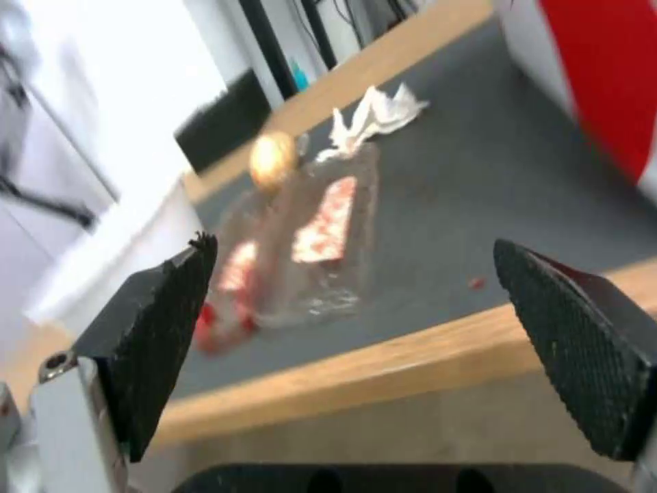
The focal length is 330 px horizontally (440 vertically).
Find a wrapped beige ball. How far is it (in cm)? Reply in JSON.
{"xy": [272, 159], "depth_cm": 47.6}
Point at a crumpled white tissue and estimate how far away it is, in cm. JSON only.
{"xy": [375, 117], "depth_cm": 42.3}
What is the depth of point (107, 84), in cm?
91.3
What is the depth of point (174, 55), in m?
0.854
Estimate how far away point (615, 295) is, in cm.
8.5
